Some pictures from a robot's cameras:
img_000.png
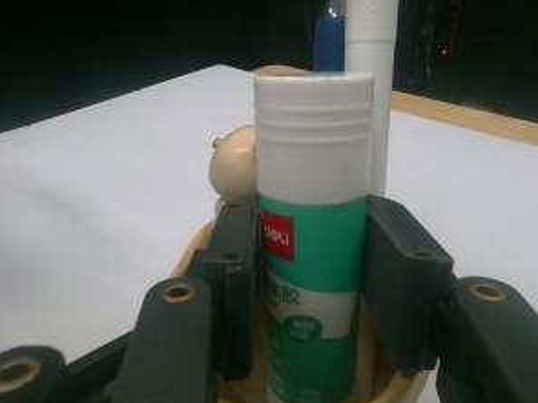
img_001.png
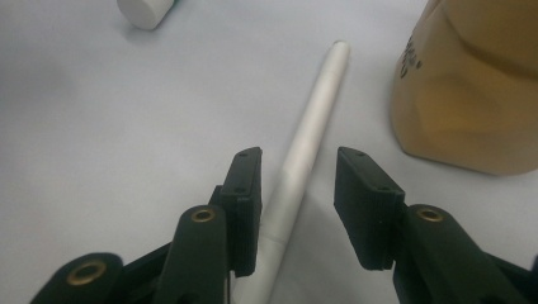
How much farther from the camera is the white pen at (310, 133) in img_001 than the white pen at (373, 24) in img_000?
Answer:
34mm.
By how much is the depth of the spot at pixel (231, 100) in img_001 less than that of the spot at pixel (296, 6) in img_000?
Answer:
1223mm.
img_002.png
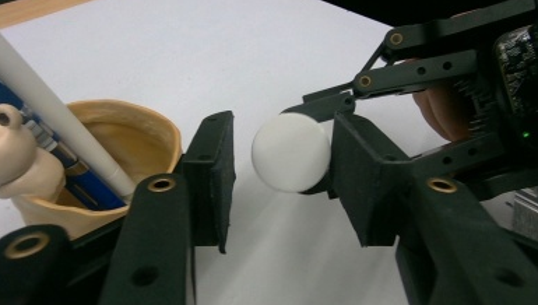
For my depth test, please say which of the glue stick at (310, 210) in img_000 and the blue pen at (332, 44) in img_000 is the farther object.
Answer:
The blue pen.
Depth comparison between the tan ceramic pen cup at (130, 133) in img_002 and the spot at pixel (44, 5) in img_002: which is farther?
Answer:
The spot at pixel (44, 5) in img_002.
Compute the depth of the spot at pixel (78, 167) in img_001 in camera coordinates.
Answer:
131mm.
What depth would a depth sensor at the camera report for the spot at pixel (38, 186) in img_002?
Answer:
120mm.
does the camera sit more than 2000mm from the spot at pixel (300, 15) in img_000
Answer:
No.
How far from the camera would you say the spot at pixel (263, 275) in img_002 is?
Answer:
186mm.
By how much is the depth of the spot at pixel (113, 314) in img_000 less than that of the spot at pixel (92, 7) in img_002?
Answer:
175mm.
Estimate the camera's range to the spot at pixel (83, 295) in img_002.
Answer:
63mm.
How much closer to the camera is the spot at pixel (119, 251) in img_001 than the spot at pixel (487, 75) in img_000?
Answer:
1578mm.
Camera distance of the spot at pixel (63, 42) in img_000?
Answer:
871mm.
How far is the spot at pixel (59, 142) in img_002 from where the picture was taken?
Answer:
142mm.
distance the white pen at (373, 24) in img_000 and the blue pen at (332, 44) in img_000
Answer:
12mm.
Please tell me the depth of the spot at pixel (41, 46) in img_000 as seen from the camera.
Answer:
836mm.
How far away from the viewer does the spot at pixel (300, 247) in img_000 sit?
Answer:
78mm.
